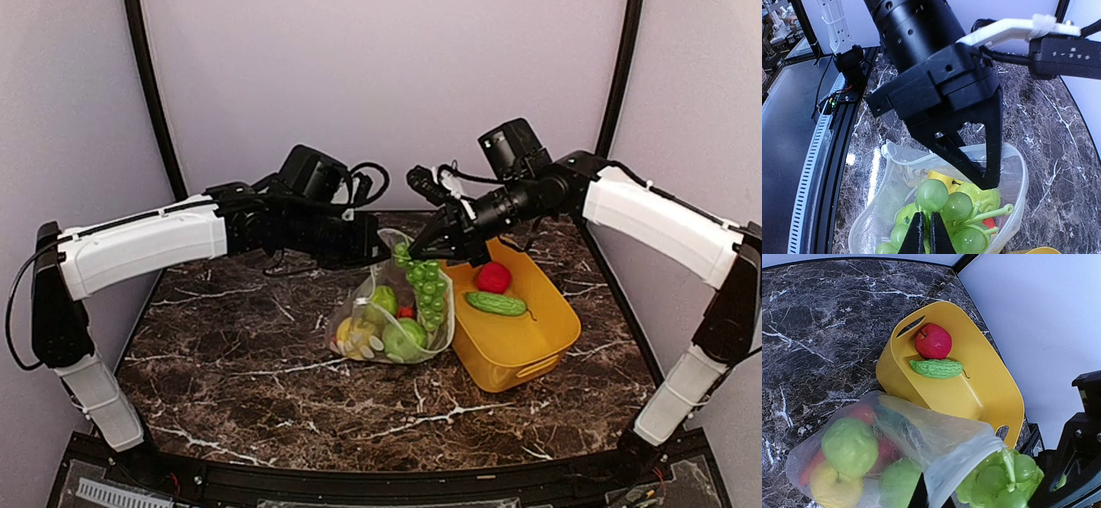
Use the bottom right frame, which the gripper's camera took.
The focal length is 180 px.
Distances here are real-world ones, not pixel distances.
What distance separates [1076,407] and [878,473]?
0.66 m

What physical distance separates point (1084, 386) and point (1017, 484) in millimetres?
90

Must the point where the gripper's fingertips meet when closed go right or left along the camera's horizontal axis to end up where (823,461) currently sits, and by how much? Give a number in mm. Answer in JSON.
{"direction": "left", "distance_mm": 127}

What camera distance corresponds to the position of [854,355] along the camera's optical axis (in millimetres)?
323

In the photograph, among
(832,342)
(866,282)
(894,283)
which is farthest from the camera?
(894,283)

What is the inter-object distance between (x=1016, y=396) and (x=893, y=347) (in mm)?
293

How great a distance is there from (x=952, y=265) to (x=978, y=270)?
113 millimetres

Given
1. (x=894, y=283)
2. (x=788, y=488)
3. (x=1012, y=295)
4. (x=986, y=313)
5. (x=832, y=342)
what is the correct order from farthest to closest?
(x=986, y=313) → (x=1012, y=295) → (x=894, y=283) → (x=832, y=342) → (x=788, y=488)

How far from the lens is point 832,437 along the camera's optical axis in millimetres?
172

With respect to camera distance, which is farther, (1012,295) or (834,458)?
(1012,295)

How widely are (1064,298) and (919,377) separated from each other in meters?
0.53

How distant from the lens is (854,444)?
175 mm

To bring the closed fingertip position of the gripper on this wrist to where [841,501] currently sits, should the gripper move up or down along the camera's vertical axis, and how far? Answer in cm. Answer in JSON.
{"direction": "down", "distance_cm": 9.1}

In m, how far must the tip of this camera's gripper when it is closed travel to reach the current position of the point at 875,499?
0.13

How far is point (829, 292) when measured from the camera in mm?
324

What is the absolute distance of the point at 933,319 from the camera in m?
0.37

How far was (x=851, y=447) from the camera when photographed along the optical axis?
172mm

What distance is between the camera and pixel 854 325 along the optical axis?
339 mm

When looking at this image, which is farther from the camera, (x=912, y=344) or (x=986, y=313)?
(x=986, y=313)

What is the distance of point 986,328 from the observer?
0.61m

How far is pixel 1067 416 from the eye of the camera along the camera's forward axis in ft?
1.70

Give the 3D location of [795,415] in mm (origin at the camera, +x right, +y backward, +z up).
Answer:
(-213, -237, -55)

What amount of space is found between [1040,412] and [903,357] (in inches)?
22.25

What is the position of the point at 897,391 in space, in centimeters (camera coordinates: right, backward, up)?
(-4.6, -28.0, -1.4)

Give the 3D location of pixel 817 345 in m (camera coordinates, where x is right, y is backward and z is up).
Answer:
(-0.199, -0.287, 0.066)

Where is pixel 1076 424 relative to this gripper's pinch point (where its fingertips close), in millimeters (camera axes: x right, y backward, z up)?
(109, -9, 22)
